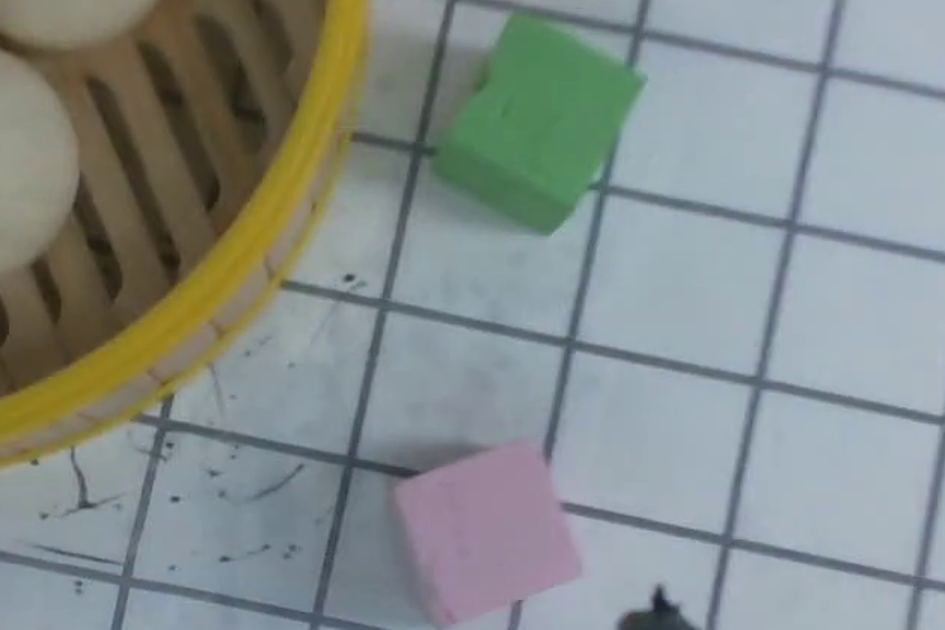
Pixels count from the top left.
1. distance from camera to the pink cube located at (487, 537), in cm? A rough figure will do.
30
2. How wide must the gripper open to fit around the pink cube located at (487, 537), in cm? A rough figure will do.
3
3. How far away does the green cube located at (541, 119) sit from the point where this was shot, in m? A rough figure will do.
0.31
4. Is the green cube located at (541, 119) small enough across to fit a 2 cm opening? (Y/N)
N
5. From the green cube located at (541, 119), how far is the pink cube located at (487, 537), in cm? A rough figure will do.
10
